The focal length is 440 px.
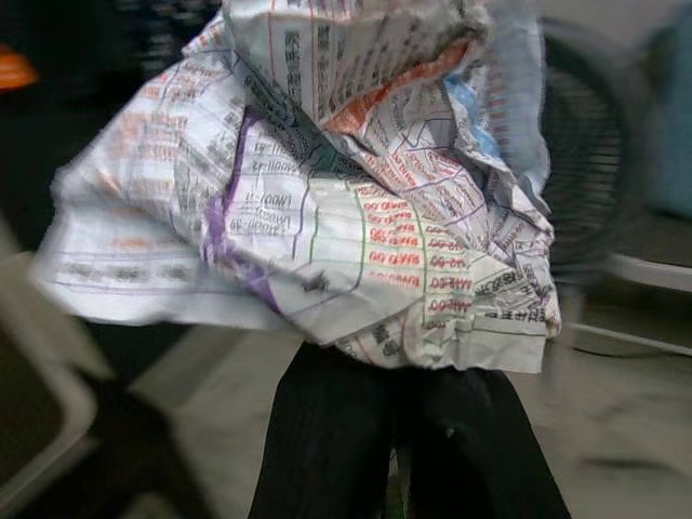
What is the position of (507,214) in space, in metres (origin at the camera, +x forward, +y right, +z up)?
(0.093, 0.034, 0.009)

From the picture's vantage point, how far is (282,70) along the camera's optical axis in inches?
2.94

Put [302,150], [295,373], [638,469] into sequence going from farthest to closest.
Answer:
[638,469] → [302,150] → [295,373]

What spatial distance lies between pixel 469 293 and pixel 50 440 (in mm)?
428

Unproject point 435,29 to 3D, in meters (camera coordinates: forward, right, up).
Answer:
(0.084, 0.017, 0.043)

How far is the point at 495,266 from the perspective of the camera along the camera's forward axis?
0.077 metres

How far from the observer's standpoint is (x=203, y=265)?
70mm

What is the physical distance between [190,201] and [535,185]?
7.4 cm

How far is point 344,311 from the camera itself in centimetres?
6.4

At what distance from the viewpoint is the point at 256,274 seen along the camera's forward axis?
0.218ft

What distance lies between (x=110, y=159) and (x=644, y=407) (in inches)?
43.87

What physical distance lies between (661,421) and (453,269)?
107.2 centimetres

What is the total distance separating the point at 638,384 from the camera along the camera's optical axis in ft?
3.130

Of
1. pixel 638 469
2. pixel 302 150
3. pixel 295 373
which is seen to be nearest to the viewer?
pixel 295 373

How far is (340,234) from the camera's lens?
7.1 centimetres

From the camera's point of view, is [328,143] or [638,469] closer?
[328,143]

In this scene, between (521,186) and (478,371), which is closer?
(478,371)

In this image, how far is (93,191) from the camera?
70 millimetres

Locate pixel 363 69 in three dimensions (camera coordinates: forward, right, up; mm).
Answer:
(81, 4, 34)

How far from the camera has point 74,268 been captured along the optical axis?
6.7cm

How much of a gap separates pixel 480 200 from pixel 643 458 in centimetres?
100.0

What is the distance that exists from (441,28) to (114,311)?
0.254 feet
